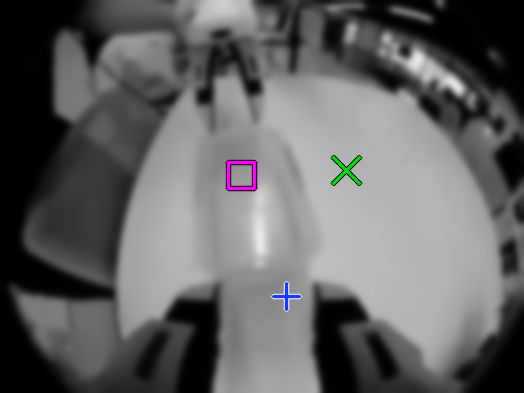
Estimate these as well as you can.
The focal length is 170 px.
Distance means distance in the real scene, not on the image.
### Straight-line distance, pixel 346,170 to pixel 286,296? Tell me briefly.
~8.8in

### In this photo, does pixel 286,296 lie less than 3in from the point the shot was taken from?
no

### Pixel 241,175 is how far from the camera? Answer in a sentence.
The depth is 10.6in.

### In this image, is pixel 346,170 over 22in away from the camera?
no

